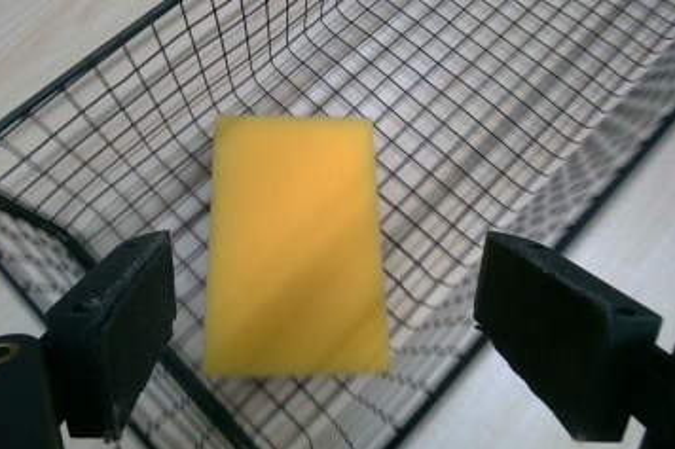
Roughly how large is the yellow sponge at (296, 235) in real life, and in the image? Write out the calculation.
Physical size: about 9.9 cm
Edge pixels: (296, 118), (296, 374)
Size in pixels = 374 - 118 = 256 px
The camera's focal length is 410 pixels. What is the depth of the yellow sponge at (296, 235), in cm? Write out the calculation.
Depth = focal length * physical size / size in pixels = 410 * 9.9 / 256 = 15.9 cm
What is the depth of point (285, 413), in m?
0.175
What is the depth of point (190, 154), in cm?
20.7
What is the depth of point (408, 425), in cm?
17.5
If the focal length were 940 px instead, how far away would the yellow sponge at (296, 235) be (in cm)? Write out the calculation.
Depth = focal length * physical size / size in pixels = 940 * 9.9 / 256 = 36.4 cm
